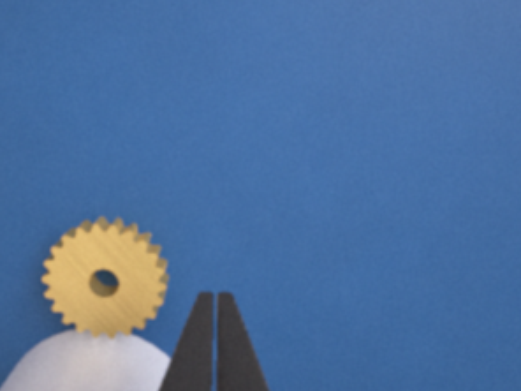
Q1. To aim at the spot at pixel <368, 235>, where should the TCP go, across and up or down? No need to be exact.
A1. 7 cm to the right and 1 cm up, roughly.

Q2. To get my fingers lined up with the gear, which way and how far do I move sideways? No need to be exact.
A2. That's 5 cm to the left.

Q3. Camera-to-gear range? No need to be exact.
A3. Estimated at 20 cm.

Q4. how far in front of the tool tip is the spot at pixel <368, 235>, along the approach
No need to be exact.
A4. 4 cm ahead.

